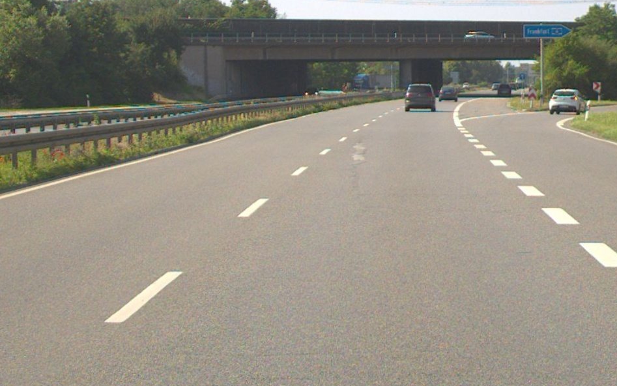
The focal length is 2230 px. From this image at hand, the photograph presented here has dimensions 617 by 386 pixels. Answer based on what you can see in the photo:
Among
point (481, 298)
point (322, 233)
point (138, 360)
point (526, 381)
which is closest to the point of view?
point (526, 381)

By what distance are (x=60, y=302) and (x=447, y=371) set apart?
4.10m

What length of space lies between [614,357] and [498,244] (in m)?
8.85

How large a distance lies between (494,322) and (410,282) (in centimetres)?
311

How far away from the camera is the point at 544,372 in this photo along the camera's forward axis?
11924 millimetres

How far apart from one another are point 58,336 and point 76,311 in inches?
57.2

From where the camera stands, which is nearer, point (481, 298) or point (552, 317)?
point (552, 317)

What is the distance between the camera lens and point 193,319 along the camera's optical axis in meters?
14.4

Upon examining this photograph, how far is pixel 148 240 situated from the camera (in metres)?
21.4

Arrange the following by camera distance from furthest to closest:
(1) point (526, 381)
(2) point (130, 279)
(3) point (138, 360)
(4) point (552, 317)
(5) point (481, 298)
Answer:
1. (2) point (130, 279)
2. (5) point (481, 298)
3. (4) point (552, 317)
4. (3) point (138, 360)
5. (1) point (526, 381)

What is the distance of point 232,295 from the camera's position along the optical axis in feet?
52.8

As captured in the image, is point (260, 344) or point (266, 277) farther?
point (266, 277)

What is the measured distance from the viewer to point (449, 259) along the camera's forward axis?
19.6m

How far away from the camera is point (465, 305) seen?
15.5m

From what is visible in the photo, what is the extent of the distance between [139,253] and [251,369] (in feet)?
25.3

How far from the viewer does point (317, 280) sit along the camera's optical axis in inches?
681

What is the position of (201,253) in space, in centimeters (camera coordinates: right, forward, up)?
(-93, 1965, -53)

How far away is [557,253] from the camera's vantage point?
66.4ft

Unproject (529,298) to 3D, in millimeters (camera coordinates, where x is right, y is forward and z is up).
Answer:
(1576, 15939, -751)

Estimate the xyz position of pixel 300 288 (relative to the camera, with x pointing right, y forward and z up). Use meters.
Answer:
(-0.06, 16.73, -0.71)

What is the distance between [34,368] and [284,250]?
8.95 metres

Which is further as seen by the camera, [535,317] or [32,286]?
[32,286]

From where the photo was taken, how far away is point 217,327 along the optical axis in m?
13.9
